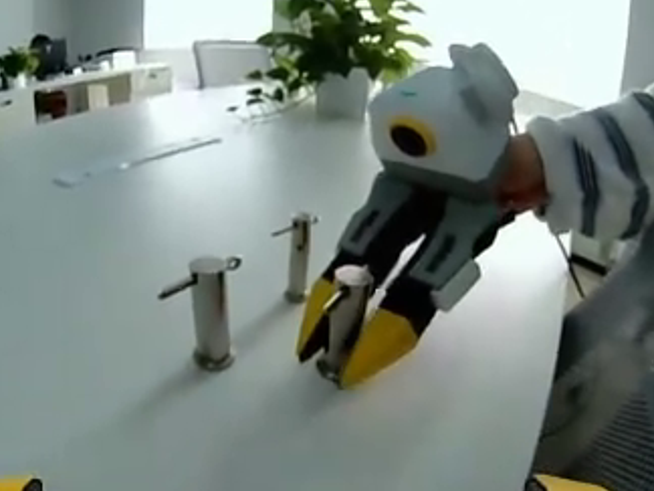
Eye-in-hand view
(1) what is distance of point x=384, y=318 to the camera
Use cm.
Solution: Its depth is about 22.1 centimeters.
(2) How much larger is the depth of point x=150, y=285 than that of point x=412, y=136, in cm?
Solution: Around 8.1 centimeters, I think.
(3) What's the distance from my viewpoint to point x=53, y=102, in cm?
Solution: About 325.5 centimeters from the camera.
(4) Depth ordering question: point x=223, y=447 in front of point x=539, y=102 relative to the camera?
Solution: yep
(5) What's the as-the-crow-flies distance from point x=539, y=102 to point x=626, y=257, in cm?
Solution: 235.1 centimeters or so.
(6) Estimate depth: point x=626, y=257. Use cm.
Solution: Roughly 29.1 centimeters from the viewpoint.
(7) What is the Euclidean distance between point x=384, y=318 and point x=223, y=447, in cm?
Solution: Best guess: 10.6 centimeters.
